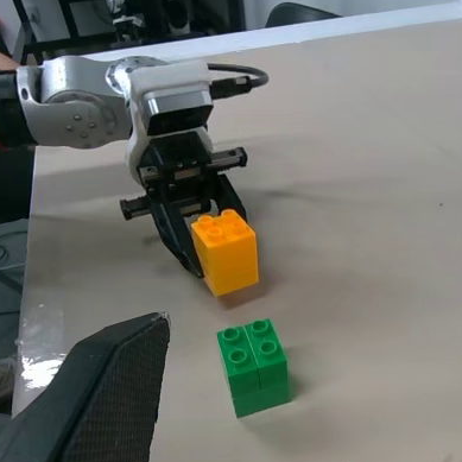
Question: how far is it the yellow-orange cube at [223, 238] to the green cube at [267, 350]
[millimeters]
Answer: It comes to 82 mm.

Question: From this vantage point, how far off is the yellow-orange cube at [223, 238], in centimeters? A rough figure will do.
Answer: Somewhere near 28 cm.

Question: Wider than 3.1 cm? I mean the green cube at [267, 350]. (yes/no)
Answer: no

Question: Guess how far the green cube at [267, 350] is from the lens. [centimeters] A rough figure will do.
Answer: Roughly 24 cm.

